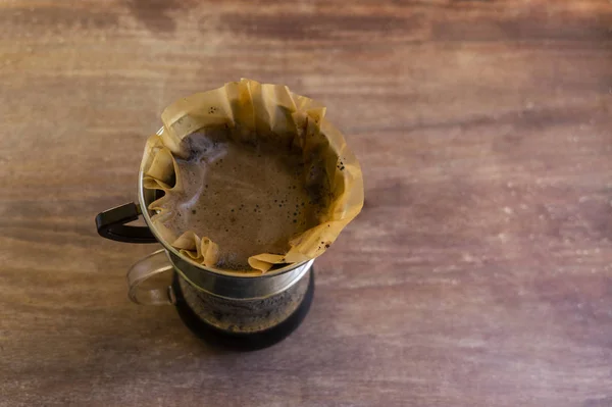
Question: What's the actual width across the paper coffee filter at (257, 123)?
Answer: Roughly 13.2 cm.

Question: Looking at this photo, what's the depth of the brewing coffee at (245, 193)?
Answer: Roughly 57.3 cm.

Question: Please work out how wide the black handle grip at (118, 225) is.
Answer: Roughly 2.3 cm.

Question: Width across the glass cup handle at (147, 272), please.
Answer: Roughly 2.8 cm.

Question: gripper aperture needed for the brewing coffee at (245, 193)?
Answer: Roughly 9.7 cm.

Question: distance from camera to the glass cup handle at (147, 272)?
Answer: Roughly 58.3 cm.

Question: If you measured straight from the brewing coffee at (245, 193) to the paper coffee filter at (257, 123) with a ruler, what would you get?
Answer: Roughly 4.5 cm.

